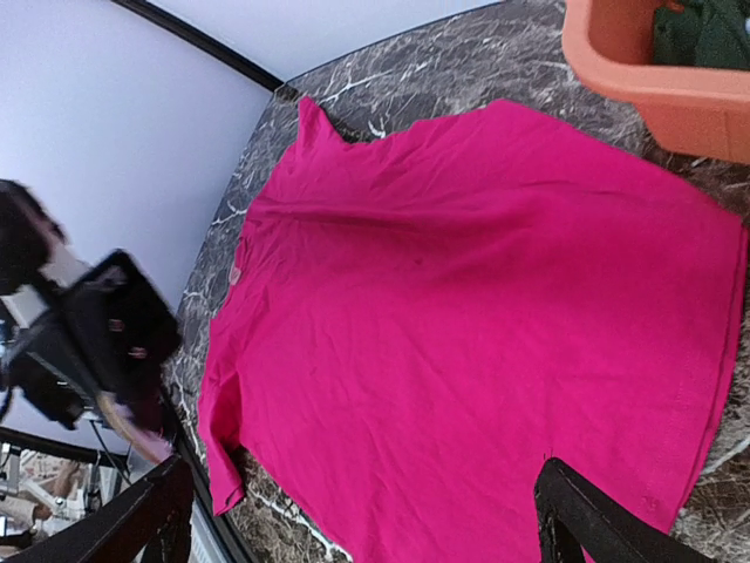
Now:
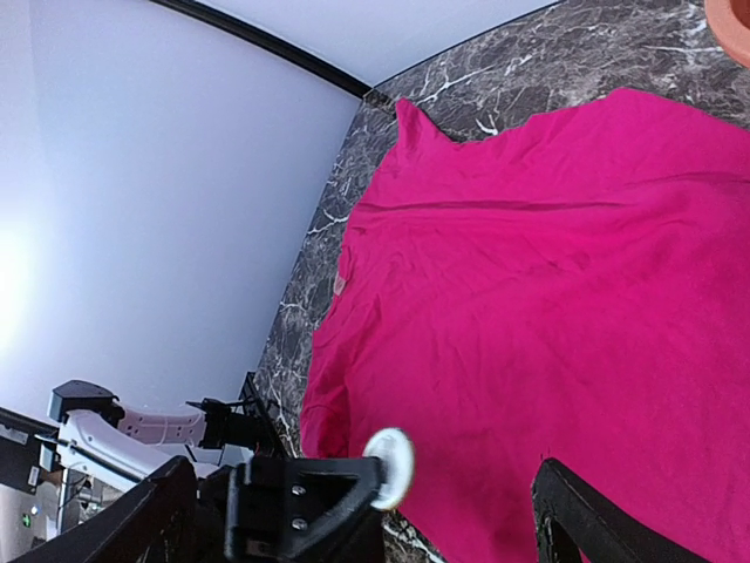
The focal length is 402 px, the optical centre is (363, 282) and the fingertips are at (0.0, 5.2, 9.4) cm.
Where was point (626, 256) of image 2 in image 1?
[483, 257]
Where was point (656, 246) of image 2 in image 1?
[511, 249]
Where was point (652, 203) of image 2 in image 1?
[511, 208]
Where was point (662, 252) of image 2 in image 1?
[516, 255]
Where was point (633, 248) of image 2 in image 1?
[490, 249]
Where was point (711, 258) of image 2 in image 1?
[560, 261]
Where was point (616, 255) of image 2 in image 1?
[475, 255]
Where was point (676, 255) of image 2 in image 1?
[528, 257]
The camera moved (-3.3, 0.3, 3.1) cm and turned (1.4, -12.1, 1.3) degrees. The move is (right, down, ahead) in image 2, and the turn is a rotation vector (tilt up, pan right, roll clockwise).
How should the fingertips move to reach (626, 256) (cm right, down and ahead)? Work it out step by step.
Match in image 1: (483, 257)
Lens distortion: too large to triangulate
Depth by eye ≈ 22.8 cm
Right of the camera ≈ 17.5 cm
Down from the camera ≈ -1.7 cm
From the fingertips = (right, down, depth) − fingertips = (17.5, -1.7, 22.8) − (0.0, 5.2, 9.4) = (17.5, -6.9, 13.4) cm
If I closed now, would that point be between the fingertips? no
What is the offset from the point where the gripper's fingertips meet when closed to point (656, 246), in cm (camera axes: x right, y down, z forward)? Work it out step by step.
Match in image 1: (511, 249)
Lens distortion: too large to triangulate
Depth by eye ≈ 20.7 cm
Right of the camera ≈ 18.5 cm
Down from the camera ≈ -2.2 cm
From the fingertips = (right, down, depth) − fingertips = (18.5, -2.2, 20.7) − (0.0, 5.2, 9.4) = (18.5, -7.4, 11.3) cm
If I closed now, would that point be between the fingertips? no
